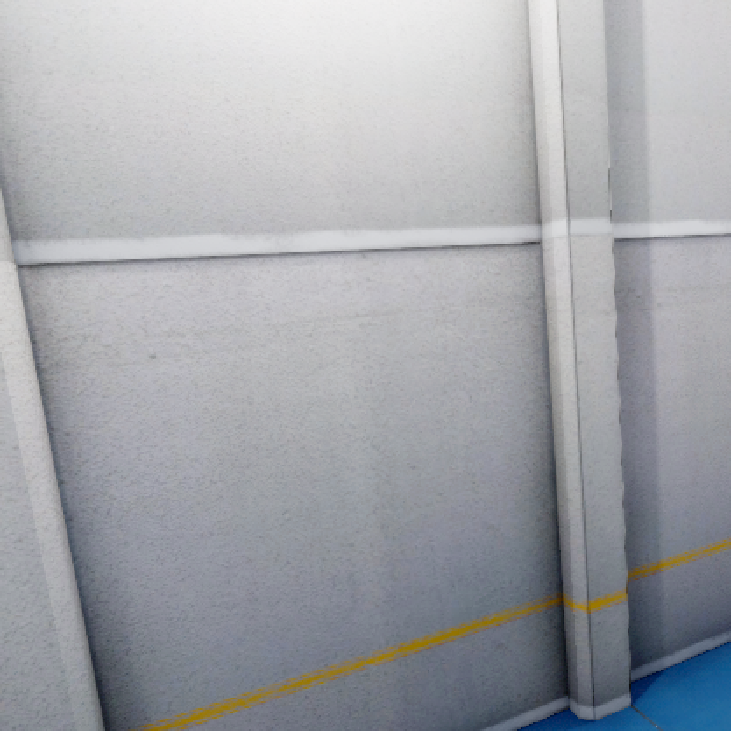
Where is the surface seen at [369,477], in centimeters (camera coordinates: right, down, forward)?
(4, 81, 399)

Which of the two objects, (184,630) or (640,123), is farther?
(640,123)

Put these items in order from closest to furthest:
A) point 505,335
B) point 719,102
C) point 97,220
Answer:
point 97,220, point 505,335, point 719,102

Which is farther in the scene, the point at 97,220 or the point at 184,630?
the point at 184,630

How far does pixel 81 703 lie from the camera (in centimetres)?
337

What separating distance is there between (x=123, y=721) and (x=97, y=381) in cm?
216

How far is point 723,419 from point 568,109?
316cm

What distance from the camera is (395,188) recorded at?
3.95 m

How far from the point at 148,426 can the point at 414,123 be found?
267 cm

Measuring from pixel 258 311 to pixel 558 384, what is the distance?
2.31 m

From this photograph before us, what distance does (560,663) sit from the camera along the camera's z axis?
4546mm

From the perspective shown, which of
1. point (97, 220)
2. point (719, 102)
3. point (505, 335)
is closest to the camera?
point (97, 220)

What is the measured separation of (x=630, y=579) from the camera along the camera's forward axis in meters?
4.72

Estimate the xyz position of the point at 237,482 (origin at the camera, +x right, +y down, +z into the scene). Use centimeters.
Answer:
(-82, 78, 374)

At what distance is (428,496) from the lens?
413cm

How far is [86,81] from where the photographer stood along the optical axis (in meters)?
3.43

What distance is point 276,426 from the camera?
3796 mm

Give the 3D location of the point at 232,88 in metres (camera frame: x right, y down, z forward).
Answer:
(-0.79, -1.67, 3.63)

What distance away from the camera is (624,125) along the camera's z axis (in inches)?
175

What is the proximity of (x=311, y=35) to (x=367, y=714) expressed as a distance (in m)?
4.72

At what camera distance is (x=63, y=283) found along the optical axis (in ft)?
11.3

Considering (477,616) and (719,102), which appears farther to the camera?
(719,102)

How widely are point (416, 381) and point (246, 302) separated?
1.28 meters
